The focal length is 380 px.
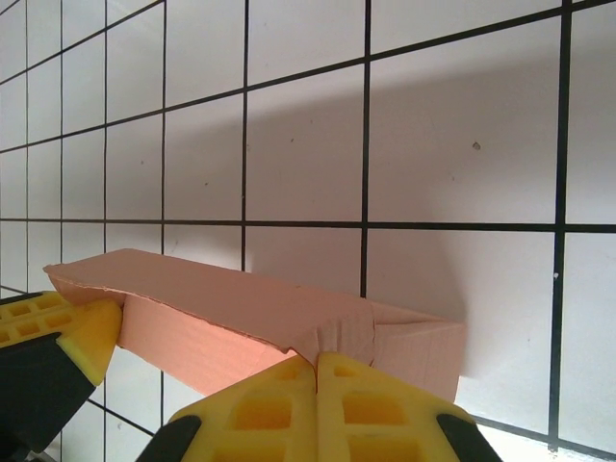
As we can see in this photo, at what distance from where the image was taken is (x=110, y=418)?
397mm

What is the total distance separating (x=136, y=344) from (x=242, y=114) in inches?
7.08

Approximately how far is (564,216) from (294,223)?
0.155 m

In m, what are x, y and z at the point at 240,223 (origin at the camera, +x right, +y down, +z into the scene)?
(-0.051, -0.009, 0.289)

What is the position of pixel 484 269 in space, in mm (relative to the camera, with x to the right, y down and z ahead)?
(90, 17, 193)

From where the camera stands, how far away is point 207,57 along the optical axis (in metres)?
0.307

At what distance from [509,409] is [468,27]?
196 millimetres

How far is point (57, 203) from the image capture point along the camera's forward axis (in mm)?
460

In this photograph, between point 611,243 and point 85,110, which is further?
point 85,110

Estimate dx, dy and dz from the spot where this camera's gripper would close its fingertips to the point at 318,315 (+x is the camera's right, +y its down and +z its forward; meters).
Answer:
(0.001, -0.012, 0.012)

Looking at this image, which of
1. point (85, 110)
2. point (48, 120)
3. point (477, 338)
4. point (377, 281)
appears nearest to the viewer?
point (477, 338)

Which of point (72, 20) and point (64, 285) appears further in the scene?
point (72, 20)

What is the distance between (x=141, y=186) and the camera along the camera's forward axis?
360mm

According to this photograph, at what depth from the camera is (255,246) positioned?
280 mm

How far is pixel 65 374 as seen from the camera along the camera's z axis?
0.169m

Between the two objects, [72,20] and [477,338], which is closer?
[477,338]

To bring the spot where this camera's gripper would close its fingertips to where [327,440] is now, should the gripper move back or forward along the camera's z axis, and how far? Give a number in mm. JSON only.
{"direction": "back", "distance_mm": 36}

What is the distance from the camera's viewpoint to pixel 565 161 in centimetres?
17.3

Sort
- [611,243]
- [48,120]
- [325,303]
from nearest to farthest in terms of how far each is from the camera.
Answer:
[325,303] < [611,243] < [48,120]

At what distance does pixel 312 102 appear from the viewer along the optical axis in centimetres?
25.1

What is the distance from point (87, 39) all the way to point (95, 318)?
0.378m

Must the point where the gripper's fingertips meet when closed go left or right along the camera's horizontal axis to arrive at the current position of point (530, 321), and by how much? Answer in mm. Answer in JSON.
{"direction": "right", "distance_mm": 106}

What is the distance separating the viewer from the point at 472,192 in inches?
7.72

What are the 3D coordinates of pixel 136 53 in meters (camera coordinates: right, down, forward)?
(-0.165, -0.175, 0.363)

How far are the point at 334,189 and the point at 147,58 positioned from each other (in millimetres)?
242

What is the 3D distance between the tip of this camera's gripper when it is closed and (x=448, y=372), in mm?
113

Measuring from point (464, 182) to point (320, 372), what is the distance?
0.154 metres
